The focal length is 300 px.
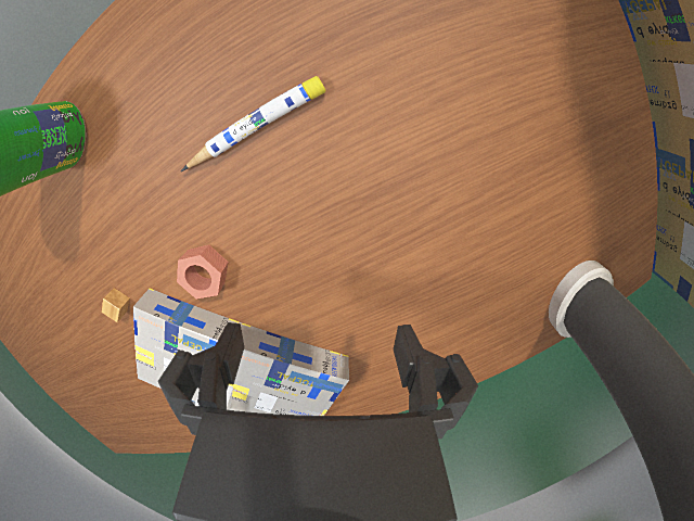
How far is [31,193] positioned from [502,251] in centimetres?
48.4

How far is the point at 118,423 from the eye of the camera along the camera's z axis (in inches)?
15.20

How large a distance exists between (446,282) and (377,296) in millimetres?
63

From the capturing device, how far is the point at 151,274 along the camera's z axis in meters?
0.25

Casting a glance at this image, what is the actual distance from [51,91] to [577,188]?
0.50m

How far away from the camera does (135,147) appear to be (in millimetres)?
192

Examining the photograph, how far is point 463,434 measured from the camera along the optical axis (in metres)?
1.56

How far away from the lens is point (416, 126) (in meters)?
0.20

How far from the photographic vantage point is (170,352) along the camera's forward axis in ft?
0.81

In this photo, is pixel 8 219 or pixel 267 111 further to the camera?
pixel 8 219

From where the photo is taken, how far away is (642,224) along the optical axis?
9.56 inches

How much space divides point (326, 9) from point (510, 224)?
22.1cm

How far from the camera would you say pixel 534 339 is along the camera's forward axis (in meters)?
0.30

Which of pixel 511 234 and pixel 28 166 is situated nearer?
pixel 28 166

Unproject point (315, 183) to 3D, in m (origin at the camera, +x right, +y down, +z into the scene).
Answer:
(-0.023, -0.056, 0.218)

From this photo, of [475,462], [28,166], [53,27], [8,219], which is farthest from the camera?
[475,462]

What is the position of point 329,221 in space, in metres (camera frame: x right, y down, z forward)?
(-0.014, -0.030, 0.232)
